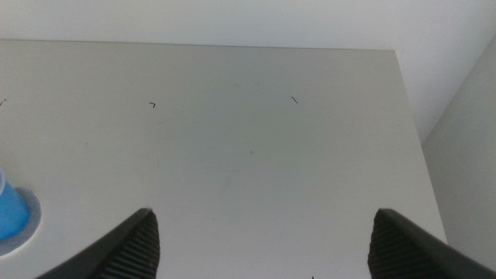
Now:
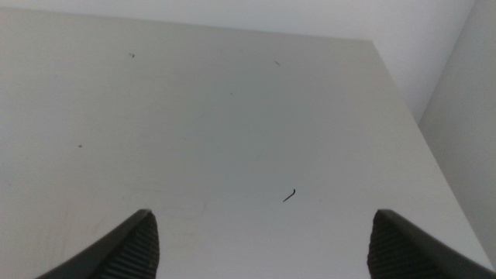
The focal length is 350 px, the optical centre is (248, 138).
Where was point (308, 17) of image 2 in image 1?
[325, 36]
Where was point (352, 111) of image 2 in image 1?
[369, 164]
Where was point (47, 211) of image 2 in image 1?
out of view
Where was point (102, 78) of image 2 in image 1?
[135, 149]
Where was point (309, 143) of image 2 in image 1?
[328, 213]
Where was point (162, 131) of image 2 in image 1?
[196, 212]
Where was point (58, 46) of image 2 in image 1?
[88, 109]
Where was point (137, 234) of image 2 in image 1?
on the gripper
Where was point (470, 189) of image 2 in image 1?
[485, 203]
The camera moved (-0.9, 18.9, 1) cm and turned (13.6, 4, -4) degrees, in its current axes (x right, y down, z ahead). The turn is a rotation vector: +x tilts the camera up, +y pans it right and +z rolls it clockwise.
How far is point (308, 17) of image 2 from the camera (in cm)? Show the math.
Match in image 1: (325, 36)
Lens distortion: small
With the camera's turn undone = (325, 36) rotated by (-13.6, -4, 4) degrees = (301, 127)
Shift in y = 127 - 17 = 110 px
Pixels from centre = 127 - 138 = -11 px
Depth = (focal length * move down - pixels from centre * move ahead) / shift = (350 * 18.9 - (-11) * 1) / 110 = (6615 - (-11)) / 110 = 6626 / 110 = 60.2 cm
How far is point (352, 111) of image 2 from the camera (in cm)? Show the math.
Match in image 1: (369, 164)
Lens distortion: small
With the camera's turn undone = (369, 164) rotated by (-13.6, -4, 4) degrees = (342, 257)
Shift in y = 257 - 111 = 146 px
Pixels from centre = 257 - 138 = 119 px
Depth = (focal length * move down - pixels from centre * move ahead) / shift = (350 * 18.9 - 119 * 1) / 146 = (6615 - 119) / 146 = 6496 / 146 = 44.5 cm
